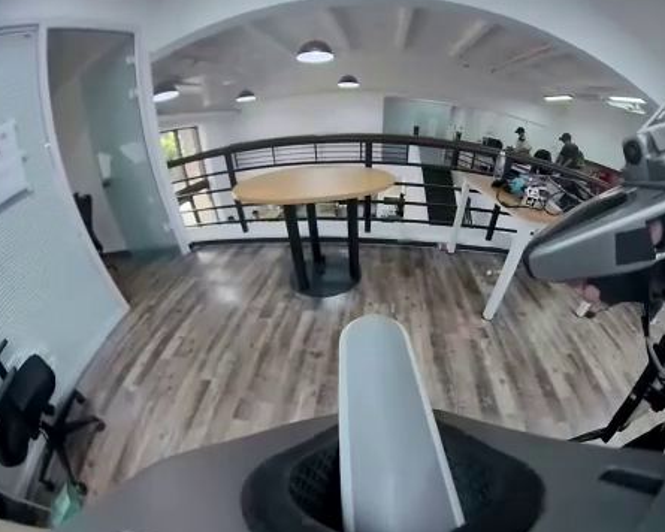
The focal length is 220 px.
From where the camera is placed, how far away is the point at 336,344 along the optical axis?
4.029 feet

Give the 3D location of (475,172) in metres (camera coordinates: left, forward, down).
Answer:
(-1.232, 1.723, -0.893)

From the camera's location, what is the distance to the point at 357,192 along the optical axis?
1070 millimetres

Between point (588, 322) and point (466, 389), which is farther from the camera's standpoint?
point (588, 322)

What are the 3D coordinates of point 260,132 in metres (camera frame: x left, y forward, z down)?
(2.429, 7.060, -4.319)

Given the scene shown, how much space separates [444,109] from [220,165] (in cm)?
722.1

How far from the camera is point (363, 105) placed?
6.466 meters

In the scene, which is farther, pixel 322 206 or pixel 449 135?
pixel 449 135

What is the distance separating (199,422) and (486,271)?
229.5cm

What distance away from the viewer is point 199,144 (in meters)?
6.712

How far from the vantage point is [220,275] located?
1.990 meters

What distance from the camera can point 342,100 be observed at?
6.416m

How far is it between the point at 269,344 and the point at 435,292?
1.184 metres

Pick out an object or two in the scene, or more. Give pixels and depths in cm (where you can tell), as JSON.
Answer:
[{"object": "pale dustpan handle", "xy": [383, 410]}, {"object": "wooden floor", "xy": [236, 353], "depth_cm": 124.9}, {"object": "round table", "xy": [314, 187], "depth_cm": 117.8}]

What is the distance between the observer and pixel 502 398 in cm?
77.6

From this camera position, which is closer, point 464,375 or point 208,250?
point 464,375

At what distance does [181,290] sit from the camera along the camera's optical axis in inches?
73.63

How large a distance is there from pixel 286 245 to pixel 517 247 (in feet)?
6.514
